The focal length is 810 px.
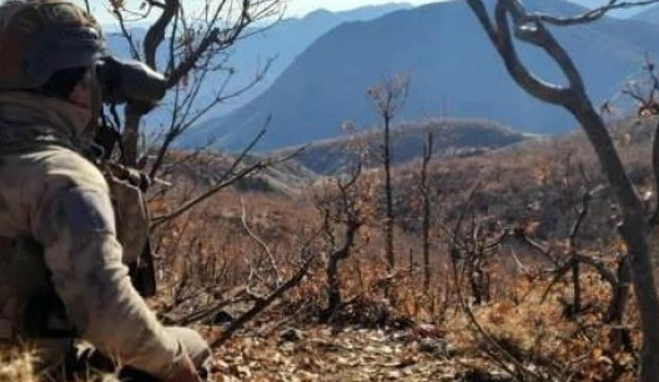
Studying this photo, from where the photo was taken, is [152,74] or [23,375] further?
[152,74]

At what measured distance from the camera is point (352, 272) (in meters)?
11.0

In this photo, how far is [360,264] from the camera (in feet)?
39.0

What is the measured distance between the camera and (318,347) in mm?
8106

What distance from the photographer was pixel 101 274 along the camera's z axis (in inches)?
88.0

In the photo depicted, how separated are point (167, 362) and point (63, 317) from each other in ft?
1.29

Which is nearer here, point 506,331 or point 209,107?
point 209,107

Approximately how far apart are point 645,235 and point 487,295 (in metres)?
7.35

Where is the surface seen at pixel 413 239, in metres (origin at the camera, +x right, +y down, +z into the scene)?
(4.03, 2.30, 38.85)

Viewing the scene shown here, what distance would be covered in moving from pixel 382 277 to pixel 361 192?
6.72 meters

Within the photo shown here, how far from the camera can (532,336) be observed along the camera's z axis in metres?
7.77

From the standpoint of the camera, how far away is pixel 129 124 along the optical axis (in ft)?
17.0

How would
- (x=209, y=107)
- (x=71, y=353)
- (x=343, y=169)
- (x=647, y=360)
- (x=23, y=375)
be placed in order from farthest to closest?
1. (x=343, y=169)
2. (x=209, y=107)
3. (x=647, y=360)
4. (x=71, y=353)
5. (x=23, y=375)

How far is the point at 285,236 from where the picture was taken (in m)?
37.0

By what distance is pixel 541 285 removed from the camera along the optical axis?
10.3m

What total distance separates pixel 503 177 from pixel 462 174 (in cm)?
696

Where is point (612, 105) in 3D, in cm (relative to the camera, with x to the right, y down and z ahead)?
(258, -78, 744)

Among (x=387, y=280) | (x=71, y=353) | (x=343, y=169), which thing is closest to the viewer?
(x=71, y=353)

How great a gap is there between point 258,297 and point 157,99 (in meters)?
2.44

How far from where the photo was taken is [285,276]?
11402 mm

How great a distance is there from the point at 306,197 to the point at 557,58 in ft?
196

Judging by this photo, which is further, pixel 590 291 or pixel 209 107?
pixel 590 291

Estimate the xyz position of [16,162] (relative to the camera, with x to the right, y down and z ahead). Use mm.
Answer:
(-929, -83, 2381)
